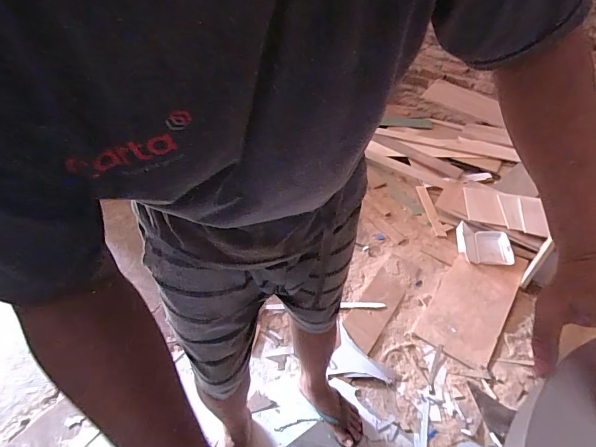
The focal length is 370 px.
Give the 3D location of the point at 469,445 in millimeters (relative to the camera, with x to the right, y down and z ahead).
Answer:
(486, 627, 1016)

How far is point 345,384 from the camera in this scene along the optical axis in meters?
1.134

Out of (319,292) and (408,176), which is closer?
(319,292)

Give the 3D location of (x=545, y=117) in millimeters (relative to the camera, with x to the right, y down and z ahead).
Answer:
(255, -108, 368)

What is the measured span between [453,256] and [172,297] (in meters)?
1.293

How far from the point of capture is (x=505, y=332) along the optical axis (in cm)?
127.6

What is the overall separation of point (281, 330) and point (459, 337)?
0.625 meters

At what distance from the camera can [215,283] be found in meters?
0.570

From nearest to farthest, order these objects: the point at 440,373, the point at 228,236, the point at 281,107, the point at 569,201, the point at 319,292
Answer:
the point at 281,107 → the point at 569,201 → the point at 228,236 → the point at 319,292 → the point at 440,373

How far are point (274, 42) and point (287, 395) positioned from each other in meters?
1.049

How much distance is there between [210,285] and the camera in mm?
567

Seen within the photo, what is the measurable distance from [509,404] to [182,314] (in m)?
1.033

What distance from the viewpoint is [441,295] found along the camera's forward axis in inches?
55.50

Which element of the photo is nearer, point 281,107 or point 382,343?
point 281,107

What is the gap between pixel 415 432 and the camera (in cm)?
105.5

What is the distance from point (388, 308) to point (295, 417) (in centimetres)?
51.2

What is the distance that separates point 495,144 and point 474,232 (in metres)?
0.689

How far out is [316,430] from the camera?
103.7 cm

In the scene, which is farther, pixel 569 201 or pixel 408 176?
pixel 408 176

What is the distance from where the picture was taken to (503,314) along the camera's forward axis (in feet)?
4.365

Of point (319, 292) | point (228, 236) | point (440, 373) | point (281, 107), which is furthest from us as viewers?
point (440, 373)

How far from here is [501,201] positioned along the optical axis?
167.4 centimetres

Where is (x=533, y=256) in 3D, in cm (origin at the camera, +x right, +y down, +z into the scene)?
(96.7, 13.8, 147.3)
